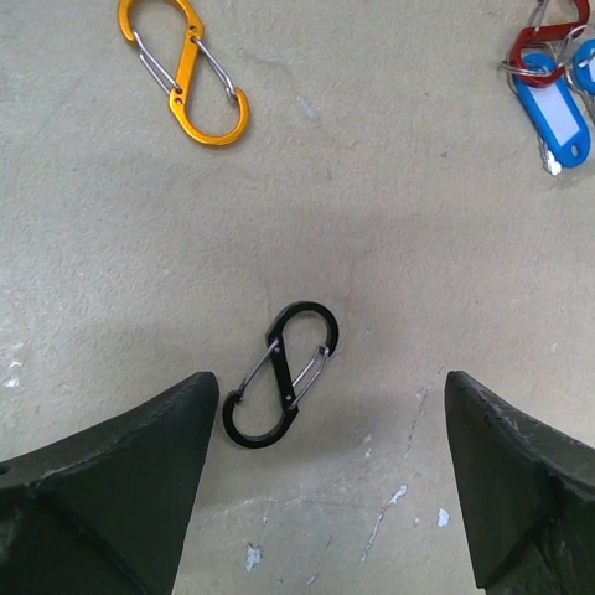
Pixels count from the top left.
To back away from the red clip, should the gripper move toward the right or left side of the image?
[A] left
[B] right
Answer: [A]
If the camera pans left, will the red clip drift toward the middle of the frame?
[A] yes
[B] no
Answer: [B]
